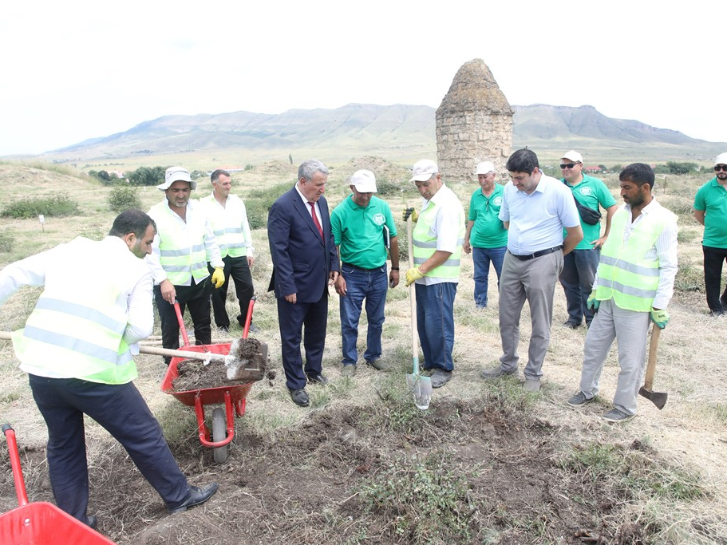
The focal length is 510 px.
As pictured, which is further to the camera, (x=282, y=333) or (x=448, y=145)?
(x=448, y=145)

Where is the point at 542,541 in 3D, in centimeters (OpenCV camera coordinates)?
(94, 141, 269)

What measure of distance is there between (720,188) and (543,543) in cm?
536

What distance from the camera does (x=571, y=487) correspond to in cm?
311

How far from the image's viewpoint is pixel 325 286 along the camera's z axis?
4.44 meters

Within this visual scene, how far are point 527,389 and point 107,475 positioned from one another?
10.8ft

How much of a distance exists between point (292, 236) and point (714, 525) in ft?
10.9

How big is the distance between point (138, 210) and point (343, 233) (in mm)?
2040

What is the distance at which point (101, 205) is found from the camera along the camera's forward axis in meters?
19.9

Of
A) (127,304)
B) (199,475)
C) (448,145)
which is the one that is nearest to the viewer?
(127,304)

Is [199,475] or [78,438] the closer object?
[78,438]

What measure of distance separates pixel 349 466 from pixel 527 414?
1457mm

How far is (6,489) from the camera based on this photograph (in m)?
3.47

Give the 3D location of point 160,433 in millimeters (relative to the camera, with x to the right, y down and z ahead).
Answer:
(-1160, 922, 2934)

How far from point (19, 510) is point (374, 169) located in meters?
25.4

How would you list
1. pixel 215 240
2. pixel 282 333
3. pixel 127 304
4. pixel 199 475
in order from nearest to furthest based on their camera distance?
pixel 127 304 < pixel 199 475 < pixel 282 333 < pixel 215 240

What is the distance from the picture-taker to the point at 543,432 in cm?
372

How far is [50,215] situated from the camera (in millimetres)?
16790

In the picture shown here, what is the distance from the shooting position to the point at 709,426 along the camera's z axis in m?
3.93

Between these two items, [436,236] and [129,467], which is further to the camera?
[436,236]

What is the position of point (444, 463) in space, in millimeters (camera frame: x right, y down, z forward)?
(518, 1225, 3285)

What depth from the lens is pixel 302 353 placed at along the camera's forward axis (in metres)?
5.53

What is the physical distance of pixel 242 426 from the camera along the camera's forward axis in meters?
3.88
